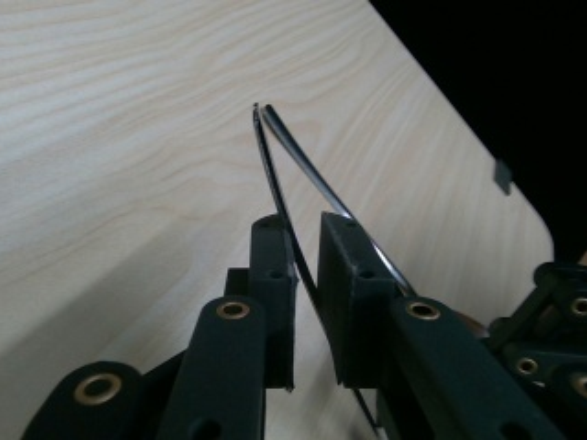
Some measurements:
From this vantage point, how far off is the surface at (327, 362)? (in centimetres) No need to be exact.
about 16 centimetres
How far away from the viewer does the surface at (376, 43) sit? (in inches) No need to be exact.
about 14 inches
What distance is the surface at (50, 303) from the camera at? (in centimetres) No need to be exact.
about 10 centimetres
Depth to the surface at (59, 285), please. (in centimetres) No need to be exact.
about 11 centimetres
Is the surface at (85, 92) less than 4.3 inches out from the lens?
no
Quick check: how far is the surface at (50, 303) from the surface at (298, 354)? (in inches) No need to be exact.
about 3 inches
